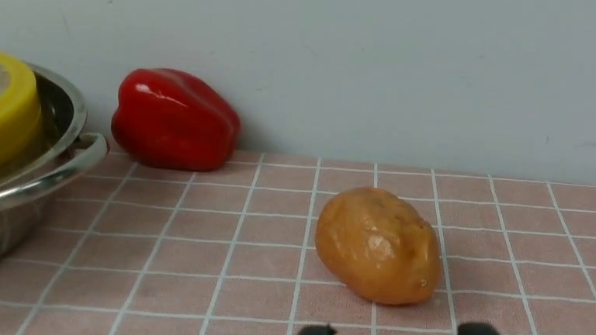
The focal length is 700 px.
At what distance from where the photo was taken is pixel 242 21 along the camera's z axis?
22.53 inches

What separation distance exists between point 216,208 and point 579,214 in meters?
0.277

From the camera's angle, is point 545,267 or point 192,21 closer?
point 545,267

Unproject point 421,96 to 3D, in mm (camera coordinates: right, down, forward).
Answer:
(101, -59, 576)

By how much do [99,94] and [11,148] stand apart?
0.196 m

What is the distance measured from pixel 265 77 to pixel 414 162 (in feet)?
0.479

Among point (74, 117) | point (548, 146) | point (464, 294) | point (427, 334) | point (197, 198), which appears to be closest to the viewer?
point (427, 334)

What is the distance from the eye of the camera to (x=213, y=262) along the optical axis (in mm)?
461

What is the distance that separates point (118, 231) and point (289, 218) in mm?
117

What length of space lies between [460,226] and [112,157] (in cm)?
28.5

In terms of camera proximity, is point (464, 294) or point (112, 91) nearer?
point (464, 294)

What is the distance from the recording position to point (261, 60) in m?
0.584

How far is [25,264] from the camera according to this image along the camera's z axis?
45.5cm

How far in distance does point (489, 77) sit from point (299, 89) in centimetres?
15.6

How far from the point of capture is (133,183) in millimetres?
553

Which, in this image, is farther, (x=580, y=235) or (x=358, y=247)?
(x=580, y=235)

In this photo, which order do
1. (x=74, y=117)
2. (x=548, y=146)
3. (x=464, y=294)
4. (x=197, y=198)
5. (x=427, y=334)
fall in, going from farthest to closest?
(x=548, y=146) > (x=197, y=198) > (x=74, y=117) > (x=464, y=294) > (x=427, y=334)

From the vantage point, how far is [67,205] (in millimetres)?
521

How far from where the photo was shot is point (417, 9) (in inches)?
21.44

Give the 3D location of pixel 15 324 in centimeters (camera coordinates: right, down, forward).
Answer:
(-15.4, 8.7, 40.5)

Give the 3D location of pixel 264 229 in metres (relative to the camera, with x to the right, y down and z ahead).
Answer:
(-0.024, 0.044, 0.499)

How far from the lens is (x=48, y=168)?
426 millimetres

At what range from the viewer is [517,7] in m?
0.531
